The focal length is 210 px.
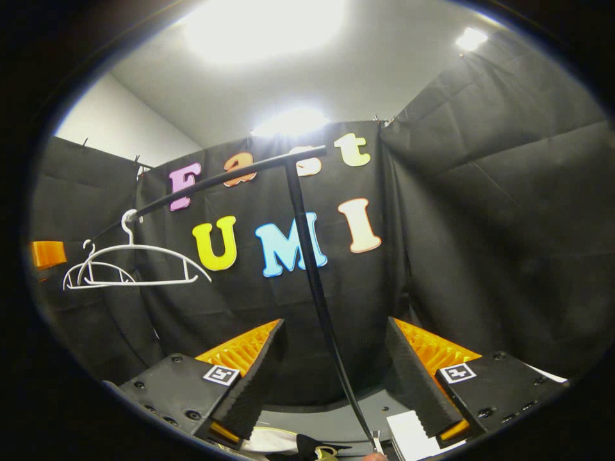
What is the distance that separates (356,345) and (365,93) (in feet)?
10.336

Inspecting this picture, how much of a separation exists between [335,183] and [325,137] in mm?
397

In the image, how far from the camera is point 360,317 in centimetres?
88.1

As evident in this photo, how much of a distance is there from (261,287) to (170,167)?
1.219 metres

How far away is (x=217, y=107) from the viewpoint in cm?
207.9

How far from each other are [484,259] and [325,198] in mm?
813

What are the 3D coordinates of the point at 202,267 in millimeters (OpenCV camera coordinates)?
(-586, 224, 1008)

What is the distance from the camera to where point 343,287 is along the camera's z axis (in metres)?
0.923

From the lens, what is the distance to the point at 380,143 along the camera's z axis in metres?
1.094

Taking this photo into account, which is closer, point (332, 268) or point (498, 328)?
point (498, 328)

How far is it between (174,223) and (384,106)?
3.168 meters

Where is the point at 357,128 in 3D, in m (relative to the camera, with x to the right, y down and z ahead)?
(0.303, -0.763, 1.163)

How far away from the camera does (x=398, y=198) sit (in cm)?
95.6

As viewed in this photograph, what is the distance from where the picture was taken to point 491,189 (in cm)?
43.6

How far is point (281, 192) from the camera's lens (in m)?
1.099

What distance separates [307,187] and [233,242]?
515 millimetres

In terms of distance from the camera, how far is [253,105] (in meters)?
2.225

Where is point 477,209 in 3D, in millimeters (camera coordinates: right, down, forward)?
(564, -86, 512)

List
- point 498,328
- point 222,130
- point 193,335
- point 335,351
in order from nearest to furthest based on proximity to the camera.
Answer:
point 335,351 → point 498,328 → point 193,335 → point 222,130

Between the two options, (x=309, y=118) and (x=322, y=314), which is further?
(x=309, y=118)

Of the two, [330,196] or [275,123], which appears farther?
[275,123]

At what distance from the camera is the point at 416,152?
779mm

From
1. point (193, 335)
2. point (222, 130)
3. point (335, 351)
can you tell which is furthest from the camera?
point (222, 130)
